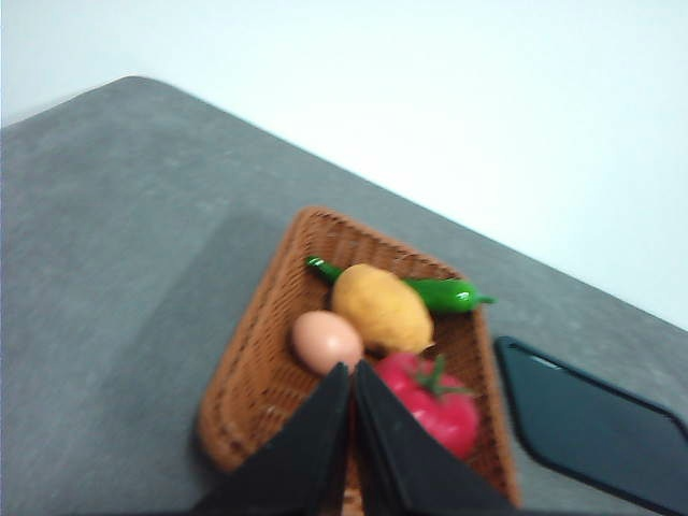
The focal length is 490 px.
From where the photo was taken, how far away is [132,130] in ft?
1.86

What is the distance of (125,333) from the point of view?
0.34 m

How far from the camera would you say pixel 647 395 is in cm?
62.4

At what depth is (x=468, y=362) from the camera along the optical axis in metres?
0.40

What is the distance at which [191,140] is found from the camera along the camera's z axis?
24.27 inches

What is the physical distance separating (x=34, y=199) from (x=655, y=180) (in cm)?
79.6

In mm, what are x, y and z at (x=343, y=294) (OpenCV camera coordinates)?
(-7, 29, 400)

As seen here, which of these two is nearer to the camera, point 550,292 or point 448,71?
point 448,71

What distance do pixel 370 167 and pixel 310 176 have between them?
11.7 centimetres

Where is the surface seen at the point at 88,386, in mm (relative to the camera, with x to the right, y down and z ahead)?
(-160, 78, 298)

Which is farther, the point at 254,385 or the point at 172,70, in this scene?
the point at 172,70

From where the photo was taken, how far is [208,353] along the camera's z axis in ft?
1.17

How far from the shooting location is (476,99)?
698mm

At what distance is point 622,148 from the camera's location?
2.359 ft

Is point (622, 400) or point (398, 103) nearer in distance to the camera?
point (622, 400)

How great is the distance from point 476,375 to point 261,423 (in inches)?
6.71

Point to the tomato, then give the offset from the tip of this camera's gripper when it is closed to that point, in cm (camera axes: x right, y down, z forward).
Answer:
(435,400), offset (5.2, 5.9, 18.3)

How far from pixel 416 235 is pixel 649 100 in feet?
1.23
